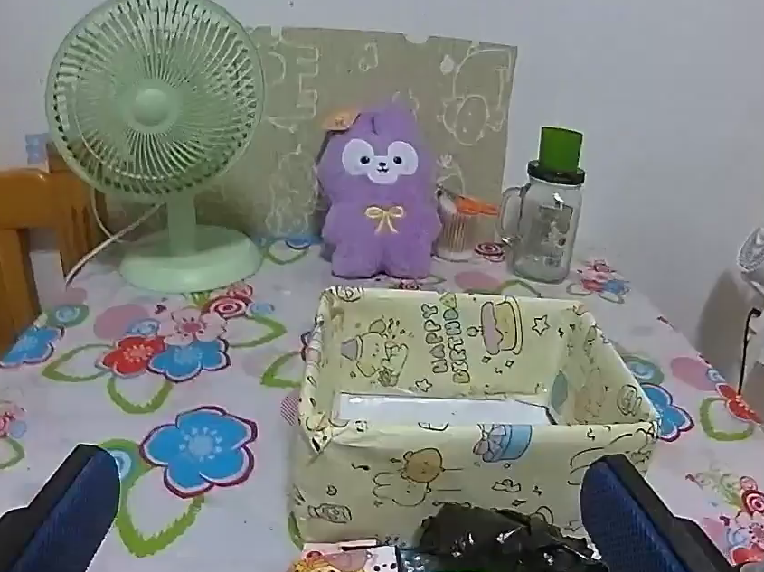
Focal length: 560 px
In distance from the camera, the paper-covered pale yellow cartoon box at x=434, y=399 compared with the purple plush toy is closer.
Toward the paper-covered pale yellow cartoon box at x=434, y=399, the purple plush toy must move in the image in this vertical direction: down.
